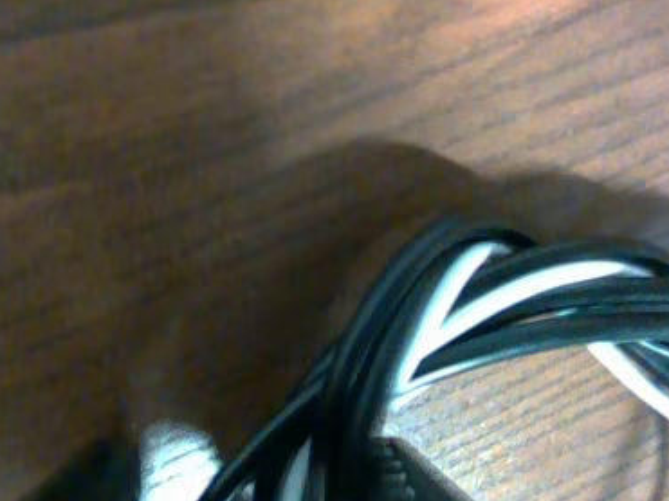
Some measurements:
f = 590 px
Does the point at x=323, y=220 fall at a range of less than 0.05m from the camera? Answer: no
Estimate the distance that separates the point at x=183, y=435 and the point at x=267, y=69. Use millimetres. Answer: approximately 60mm
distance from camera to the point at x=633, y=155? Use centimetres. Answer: approximately 11.6cm
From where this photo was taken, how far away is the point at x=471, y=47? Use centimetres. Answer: approximately 10.0cm
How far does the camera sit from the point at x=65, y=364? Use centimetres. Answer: approximately 8.5cm
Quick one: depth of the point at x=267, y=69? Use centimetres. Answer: approximately 8.8cm
